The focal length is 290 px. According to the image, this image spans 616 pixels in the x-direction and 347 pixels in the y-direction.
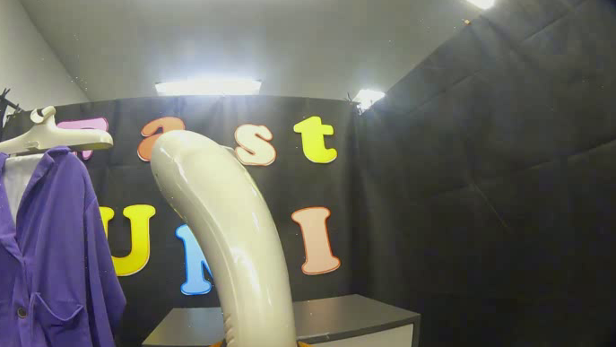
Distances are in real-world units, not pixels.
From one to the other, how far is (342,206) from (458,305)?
2.141 ft

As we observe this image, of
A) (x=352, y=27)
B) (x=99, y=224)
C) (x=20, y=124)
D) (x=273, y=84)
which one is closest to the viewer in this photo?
(x=99, y=224)

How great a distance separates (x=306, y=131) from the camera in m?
1.350

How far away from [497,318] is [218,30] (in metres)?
2.930

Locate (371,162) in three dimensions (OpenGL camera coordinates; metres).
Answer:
(0.278, 0.059, -1.263)

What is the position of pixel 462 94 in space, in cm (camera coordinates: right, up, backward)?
(50.4, 30.8, -83.2)

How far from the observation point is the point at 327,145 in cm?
133.6

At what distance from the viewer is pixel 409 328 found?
46.9 centimetres

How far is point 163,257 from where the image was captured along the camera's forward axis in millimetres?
906

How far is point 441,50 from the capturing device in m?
0.913

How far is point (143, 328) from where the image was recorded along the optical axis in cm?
75.6

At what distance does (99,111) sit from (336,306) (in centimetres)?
129.5

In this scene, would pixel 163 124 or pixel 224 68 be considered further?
pixel 224 68

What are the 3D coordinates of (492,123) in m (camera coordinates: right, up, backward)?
(0.535, 0.186, -0.717)

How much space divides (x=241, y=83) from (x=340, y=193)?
99.71 inches

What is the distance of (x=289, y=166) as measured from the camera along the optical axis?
4.058 ft

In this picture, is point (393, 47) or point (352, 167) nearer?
point (352, 167)

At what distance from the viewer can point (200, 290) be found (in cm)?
89.4

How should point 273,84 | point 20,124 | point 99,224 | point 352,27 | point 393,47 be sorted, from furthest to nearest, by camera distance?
point 273,84, point 393,47, point 352,27, point 20,124, point 99,224

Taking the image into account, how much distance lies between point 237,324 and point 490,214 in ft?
2.615

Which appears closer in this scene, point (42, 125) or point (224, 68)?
point (42, 125)

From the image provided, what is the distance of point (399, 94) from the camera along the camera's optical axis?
3.755 ft

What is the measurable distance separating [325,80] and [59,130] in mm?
3225
